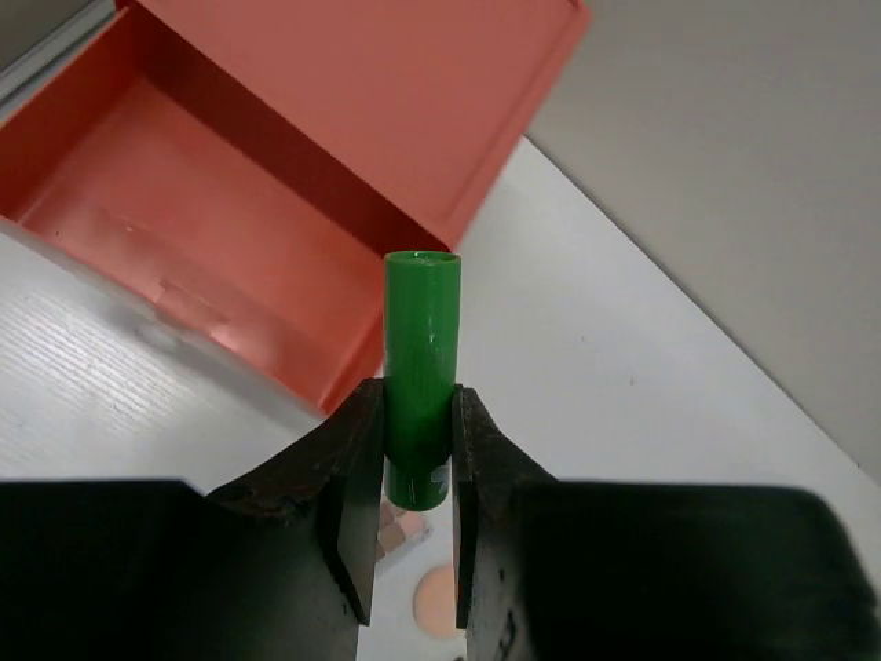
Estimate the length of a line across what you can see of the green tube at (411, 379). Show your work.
Real size ≈ 1.7 cm
Edges: (384, 379), (454, 381)
Size in the image = √((454 - 384)² + (381 - 379)²) = 70 px
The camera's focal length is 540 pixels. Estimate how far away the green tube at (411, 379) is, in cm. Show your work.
Depth = focal length · real size / size in the image = 540 · 1.7 / 70 = 13.1 cm
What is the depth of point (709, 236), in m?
0.578
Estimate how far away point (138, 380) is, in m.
0.398
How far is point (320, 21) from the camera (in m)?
0.264
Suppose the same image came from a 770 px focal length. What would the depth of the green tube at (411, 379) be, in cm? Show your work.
Depth = focal length · real size / size in the image = 770 · 1.7 / 70 = 18.7 cm
